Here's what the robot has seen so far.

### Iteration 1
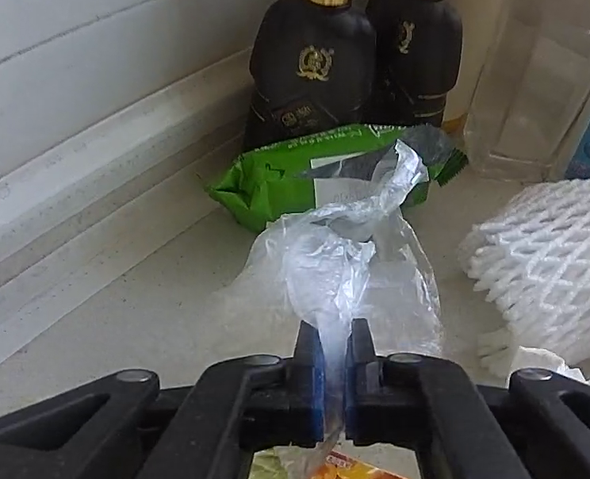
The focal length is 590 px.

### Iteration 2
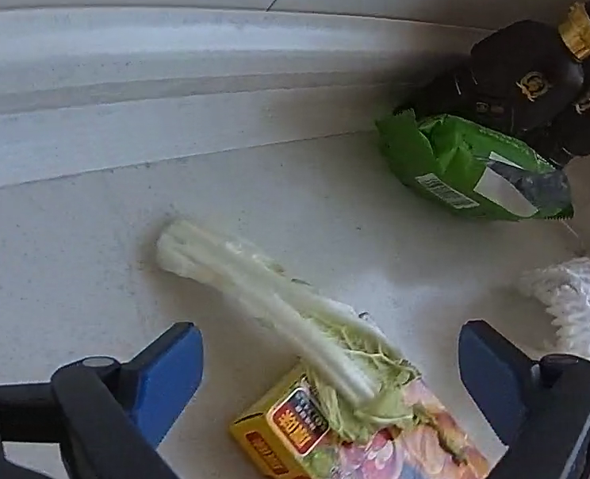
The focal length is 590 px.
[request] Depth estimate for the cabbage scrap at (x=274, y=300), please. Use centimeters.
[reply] The range from the camera to the cabbage scrap at (x=274, y=300) is 21.3 cm.
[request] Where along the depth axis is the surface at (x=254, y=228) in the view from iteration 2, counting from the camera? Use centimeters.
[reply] The distance between the lens and the surface at (x=254, y=228) in the view from iteration 2 is 25.3 cm.
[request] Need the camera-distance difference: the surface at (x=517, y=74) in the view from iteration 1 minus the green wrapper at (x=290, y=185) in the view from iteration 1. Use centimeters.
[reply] The offset in depth of the surface at (x=517, y=74) in the view from iteration 1 relative to the green wrapper at (x=290, y=185) in the view from iteration 1 is 9.4 cm.
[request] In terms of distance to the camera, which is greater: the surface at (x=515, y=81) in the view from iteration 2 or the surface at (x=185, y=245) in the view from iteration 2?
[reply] Between the surface at (x=515, y=81) in the view from iteration 2 and the surface at (x=185, y=245) in the view from iteration 2, the greater distance from the camera belongs to the surface at (x=515, y=81) in the view from iteration 2.
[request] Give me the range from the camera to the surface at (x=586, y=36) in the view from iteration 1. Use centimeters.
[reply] Along the camera's viewing axis, the surface at (x=586, y=36) in the view from iteration 1 is 30.2 cm out.
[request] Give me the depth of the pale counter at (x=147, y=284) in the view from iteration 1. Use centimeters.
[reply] The picture puts the pale counter at (x=147, y=284) in the view from iteration 1 at a depth of 26.8 cm.
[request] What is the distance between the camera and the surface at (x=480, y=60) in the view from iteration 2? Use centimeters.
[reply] The surface at (x=480, y=60) in the view from iteration 2 has a depth from the camera of 28.8 cm.
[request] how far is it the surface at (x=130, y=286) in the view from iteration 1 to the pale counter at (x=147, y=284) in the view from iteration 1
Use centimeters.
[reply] The Euclidean distance from the surface at (x=130, y=286) in the view from iteration 1 to the pale counter at (x=147, y=284) in the view from iteration 1 measures 0.8 cm.
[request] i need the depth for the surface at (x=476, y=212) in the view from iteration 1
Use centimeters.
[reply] From where the picture was taken, the surface at (x=476, y=212) in the view from iteration 1 is about 32.3 cm away.
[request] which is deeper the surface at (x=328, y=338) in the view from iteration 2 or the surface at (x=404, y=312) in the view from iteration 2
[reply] Between the surface at (x=328, y=338) in the view from iteration 2 and the surface at (x=404, y=312) in the view from iteration 2, the greater distance from the camera belongs to the surface at (x=404, y=312) in the view from iteration 2.
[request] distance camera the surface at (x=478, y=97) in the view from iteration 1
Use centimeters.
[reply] Seen from the camera, the surface at (x=478, y=97) in the view from iteration 1 lies at a depth of 33.1 cm.
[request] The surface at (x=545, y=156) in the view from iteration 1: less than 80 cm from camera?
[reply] Yes
